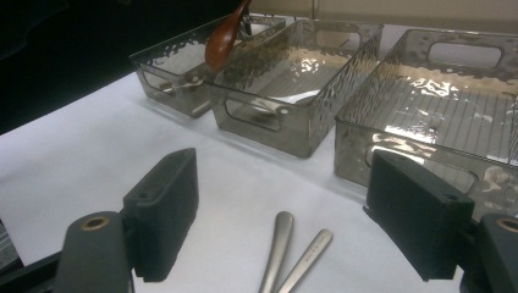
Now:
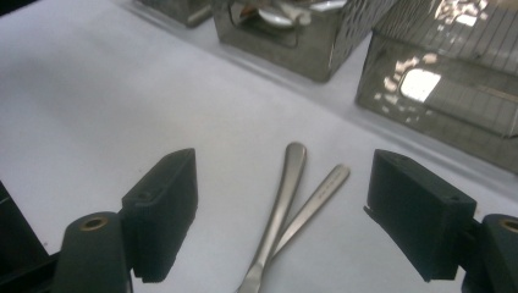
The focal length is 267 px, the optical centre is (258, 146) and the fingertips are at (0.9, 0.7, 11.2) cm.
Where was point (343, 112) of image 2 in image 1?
[325, 183]
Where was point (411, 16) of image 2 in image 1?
[367, 105]
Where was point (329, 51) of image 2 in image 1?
[307, 133]
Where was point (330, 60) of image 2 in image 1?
[309, 139]
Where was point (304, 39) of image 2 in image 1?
[286, 124]
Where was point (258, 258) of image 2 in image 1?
out of view
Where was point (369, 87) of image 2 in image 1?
[343, 160]
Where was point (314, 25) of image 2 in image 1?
[292, 113]
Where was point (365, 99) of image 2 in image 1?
[342, 170]
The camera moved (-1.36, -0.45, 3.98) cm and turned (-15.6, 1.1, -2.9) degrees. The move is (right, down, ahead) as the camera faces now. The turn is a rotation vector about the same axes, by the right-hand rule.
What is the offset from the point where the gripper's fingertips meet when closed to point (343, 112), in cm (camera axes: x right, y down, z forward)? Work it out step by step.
Same point in image 1: (325, 183)
Lens distortion: small
Without the rotation = (325, 183) rotated by (15.6, -1.1, 2.9) degrees = (319, 113)
Shift in x = 319 - 343 = -24 px
Pixels from centre = 319 - 258 = 61 px
Depth = (focal length × move right - pixels from centre × move ahead) / shift = (267 × (-1.36) - 61 × 3.98) / (-24) = (-363.12 - 242.78) / (-24) = -605.9 / (-24) = 25.2 cm
Right of the camera = (x - centre x) × depth / focal length = (343 - 258) × 25.2 / 267 = 8.0 cm
Down from the camera = (y - centre y) × depth / focal length = (112 - 146) × 25.2 / 267 = -3.2 cm
From the fingertips = (right, down, depth) - fingertips = (8.0, -3.2, 25.2) - (0.9, 0.7, 11.2) = (7.1, -3.9, 14.0) cm
Between the fingers? no
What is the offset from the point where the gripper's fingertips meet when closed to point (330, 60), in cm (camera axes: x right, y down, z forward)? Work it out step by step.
Same point in image 1: (309, 139)
Lens distortion: small
Without the rotation = (309, 139) rotated by (15.6, -1.1, 2.9) degrees = (308, 67)
Shift in x = 308 - 330 = -22 px
Pixels from centre = 308 - 258 = 50 px
Depth = (focal length × move right - pixels from centre × move ahead) / shift = (267 × (-1.36) - 50 × 3.98) / (-22) = (-363.12 - 199) / (-22) = -562.12 / (-22) = 25.6 cm
Right of the camera = (x - centre x) × depth / focal length = (330 - 258) × 25.6 / 267 = 6.9 cm
Down from the camera = (y - centre y) × depth / focal length = (60 - 146) × 25.6 / 267 = -8.2 cm
From the fingertips = (right, down, depth) - fingertips = (6.9, -8.2, 25.6) - (0.9, 0.7, 11.2) = (6.0, -8.9, 14.4) cm
Between the fingers? no
